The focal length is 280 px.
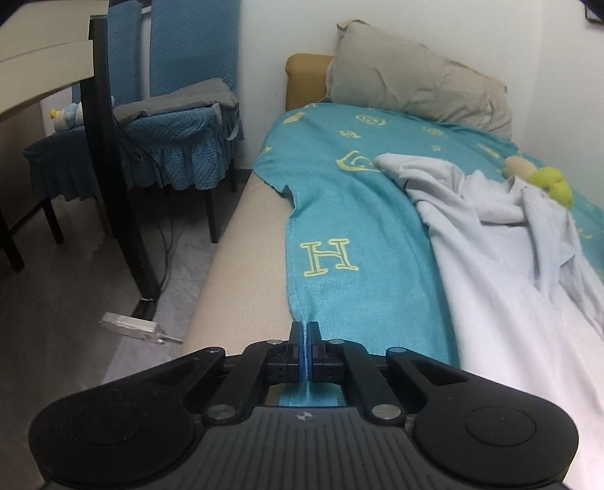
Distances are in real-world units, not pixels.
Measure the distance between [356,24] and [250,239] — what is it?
36.30 inches

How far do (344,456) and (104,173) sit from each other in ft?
1.982

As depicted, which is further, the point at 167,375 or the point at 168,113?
the point at 168,113

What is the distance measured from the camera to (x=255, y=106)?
95.9cm

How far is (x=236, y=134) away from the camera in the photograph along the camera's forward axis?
2.449 ft

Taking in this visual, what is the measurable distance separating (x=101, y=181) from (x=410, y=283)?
577 millimetres

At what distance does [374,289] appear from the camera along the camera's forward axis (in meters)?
0.199

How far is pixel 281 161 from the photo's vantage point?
39.2 centimetres

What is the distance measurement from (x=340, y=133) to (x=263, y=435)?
1.803 ft

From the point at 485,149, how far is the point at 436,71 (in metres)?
0.310

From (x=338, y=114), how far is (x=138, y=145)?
54.2 cm

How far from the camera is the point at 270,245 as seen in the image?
0.237 meters

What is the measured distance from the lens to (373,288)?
0.201 m

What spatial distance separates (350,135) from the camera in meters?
0.503

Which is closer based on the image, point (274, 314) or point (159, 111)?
point (274, 314)

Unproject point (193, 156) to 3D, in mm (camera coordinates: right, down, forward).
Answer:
(-299, -286, 673)

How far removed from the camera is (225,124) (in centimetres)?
69.1

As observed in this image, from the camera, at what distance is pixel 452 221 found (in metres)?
0.251

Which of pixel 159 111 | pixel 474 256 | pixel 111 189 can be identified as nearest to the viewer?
pixel 474 256

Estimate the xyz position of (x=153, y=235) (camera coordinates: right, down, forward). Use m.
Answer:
(-0.511, -0.094, 0.849)

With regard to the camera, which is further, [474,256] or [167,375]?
[474,256]

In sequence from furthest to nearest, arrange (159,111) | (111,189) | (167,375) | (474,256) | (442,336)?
(159,111) → (111,189) → (474,256) → (442,336) → (167,375)

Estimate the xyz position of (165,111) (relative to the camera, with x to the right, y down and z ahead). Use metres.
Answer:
(-0.366, -0.400, 0.593)
